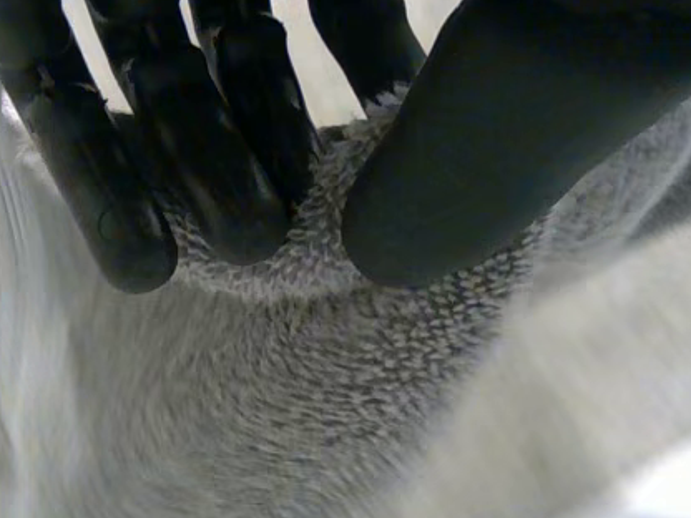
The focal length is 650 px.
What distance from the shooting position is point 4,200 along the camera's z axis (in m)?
0.53

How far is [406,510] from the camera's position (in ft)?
2.05

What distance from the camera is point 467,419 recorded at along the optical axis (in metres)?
0.66

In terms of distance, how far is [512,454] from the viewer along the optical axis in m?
0.67

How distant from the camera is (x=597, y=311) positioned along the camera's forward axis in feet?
2.39

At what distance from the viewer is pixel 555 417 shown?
69.2 centimetres

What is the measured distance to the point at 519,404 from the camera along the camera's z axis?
0.68m

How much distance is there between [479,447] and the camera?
65.8 cm

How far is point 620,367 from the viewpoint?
0.73 meters
